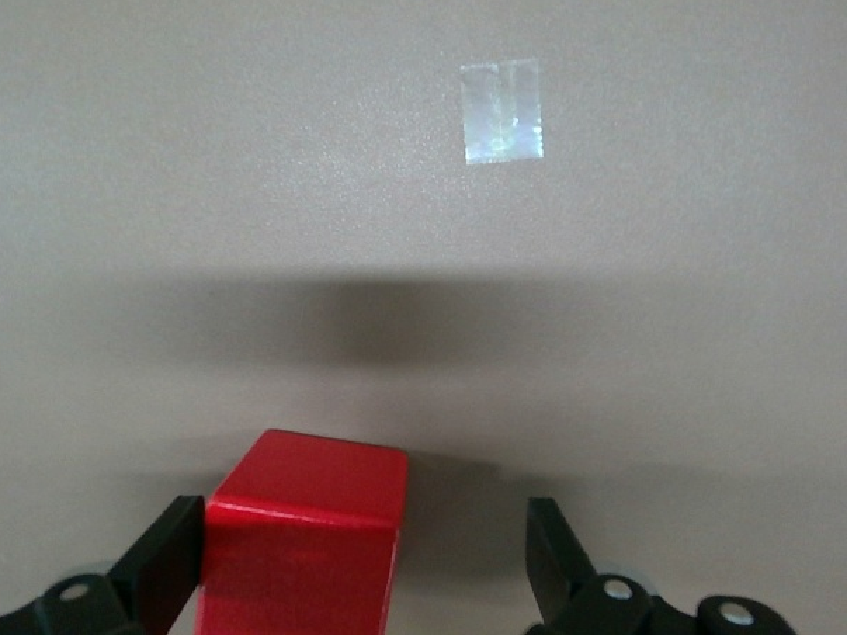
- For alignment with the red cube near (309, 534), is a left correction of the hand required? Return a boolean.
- true
